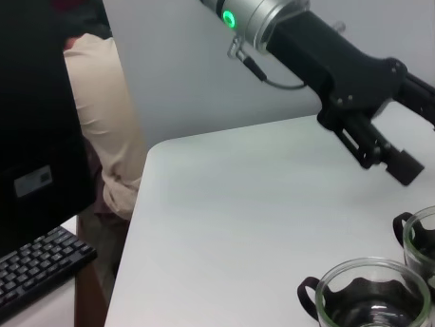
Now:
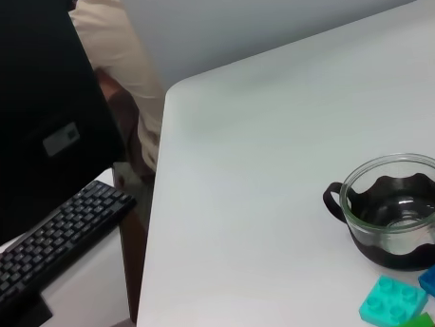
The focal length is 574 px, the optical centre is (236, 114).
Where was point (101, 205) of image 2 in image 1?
[59, 253]
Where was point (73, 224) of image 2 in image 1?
[28, 269]
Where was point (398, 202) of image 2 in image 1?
[371, 307]
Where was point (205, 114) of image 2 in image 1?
[185, 180]
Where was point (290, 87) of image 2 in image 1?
[273, 166]
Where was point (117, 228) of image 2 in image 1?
[72, 280]
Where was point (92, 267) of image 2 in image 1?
[40, 318]
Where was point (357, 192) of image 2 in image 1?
[332, 290]
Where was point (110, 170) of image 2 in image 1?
[75, 217]
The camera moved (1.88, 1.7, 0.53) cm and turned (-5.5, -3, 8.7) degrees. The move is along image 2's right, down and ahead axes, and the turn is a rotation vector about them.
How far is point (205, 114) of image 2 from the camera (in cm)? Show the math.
Same point in image 1: (185, 180)
Lens distortion: small
Without the rotation = (185, 180) rotated by (5.5, 3, -8.7) degrees = (222, 129)
Shift in x = 222 - 205 = 17 px
Pixels from centre = 222 - 236 = -14 px
Depth = (focal length * move right - pixels from centre * move ahead) / shift = (574 * 1.88 - (-14) * 0.53) / 17 = (1079.12 - (-7.42)) / 17 = 1086.54 / 17 = 63.9 cm
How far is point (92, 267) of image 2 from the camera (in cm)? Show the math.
Same point in image 1: (40, 318)
Lens distortion: small
Without the rotation = (40, 318) rotated by (5.5, 3, -8.7) degrees = (106, 279)
Shift in x = 106 - 92 = 14 px
Pixels from centre = 106 - 236 = -130 px
Depth = (focal length * move right - pixels from centre * move ahead) / shift = (574 * 1.88 - (-130) * 0.53) / 14 = (1079.12 - (-68.9)) / 14 = 1148.02 / 14 = 82.0 cm
